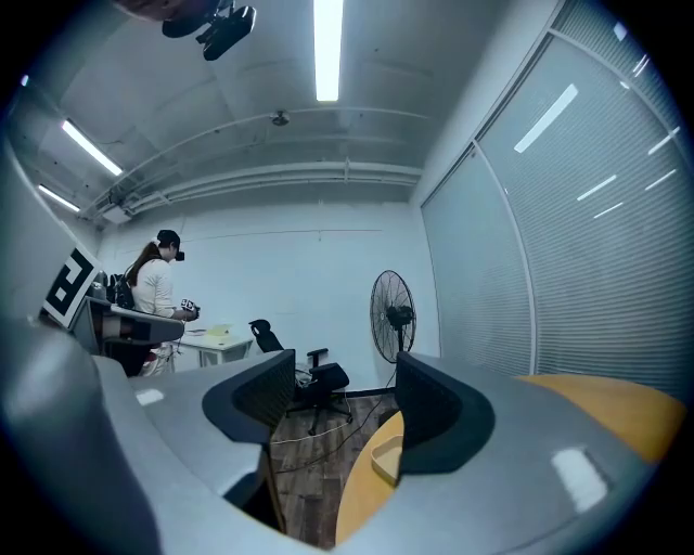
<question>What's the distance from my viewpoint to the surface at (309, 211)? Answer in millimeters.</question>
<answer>2100 millimeters or so.</answer>
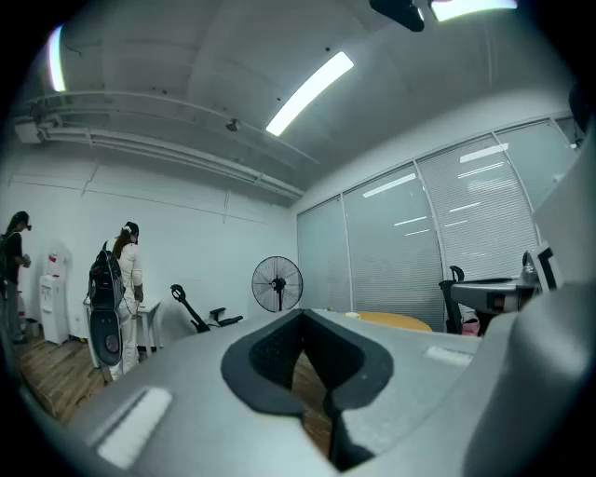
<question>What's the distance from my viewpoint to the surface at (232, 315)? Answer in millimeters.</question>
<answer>1851 millimeters or so.</answer>
